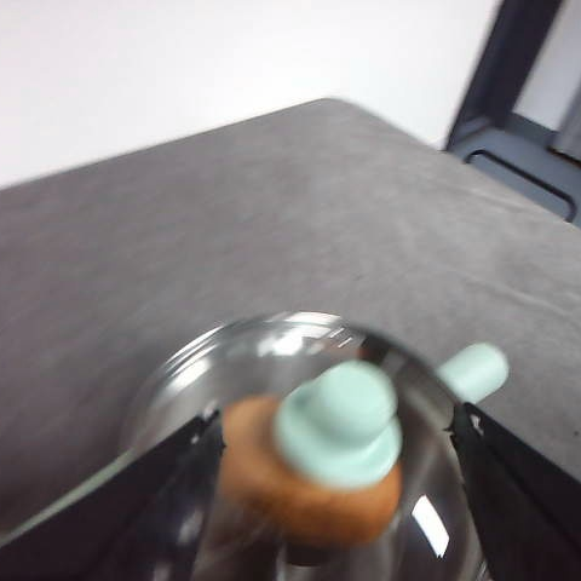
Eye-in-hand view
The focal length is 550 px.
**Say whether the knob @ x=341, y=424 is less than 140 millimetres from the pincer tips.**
yep

